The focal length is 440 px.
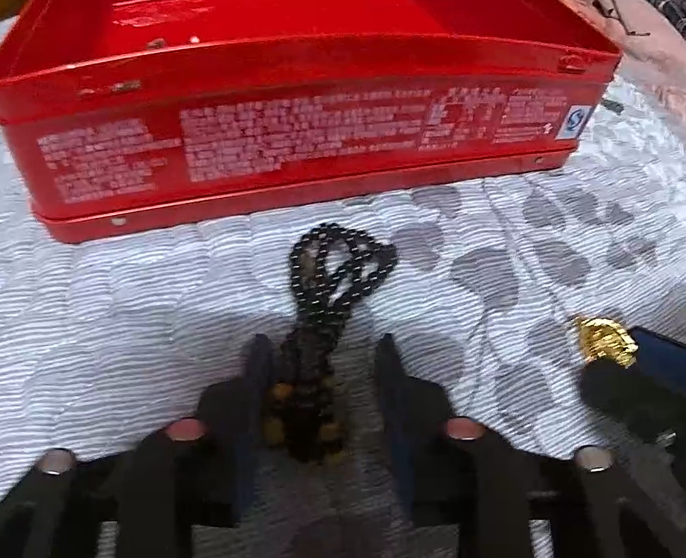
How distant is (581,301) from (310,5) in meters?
0.26

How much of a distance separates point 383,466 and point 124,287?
97 mm

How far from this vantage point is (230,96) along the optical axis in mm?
111

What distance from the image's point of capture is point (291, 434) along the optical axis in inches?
4.38

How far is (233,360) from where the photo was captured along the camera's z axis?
0.410 feet

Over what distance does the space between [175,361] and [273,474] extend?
43mm

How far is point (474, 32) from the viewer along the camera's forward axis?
0.819ft

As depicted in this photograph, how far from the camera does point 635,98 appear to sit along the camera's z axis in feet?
0.89

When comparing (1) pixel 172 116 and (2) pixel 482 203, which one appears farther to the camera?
(2) pixel 482 203

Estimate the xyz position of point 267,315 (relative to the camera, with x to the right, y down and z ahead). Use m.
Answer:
(-0.023, 0.011, 0.135)

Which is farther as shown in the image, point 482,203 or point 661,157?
point 661,157

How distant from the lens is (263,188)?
0.477ft

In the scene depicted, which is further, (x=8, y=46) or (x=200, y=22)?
(x=200, y=22)

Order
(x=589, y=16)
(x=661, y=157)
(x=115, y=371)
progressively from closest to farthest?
(x=115, y=371)
(x=661, y=157)
(x=589, y=16)

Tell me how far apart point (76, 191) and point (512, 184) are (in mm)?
176

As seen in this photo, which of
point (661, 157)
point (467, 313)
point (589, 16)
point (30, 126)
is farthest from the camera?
point (589, 16)

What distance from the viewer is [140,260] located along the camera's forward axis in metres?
0.14

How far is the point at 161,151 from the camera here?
11.9 cm

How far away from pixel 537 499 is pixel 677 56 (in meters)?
1.05

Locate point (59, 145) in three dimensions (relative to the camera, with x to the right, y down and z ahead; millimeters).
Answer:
(-81, -36, 102)

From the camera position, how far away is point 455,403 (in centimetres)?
12.7

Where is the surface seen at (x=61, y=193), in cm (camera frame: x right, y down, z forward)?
(-9.0, -2.5, 11.7)

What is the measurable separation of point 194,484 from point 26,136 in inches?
4.02
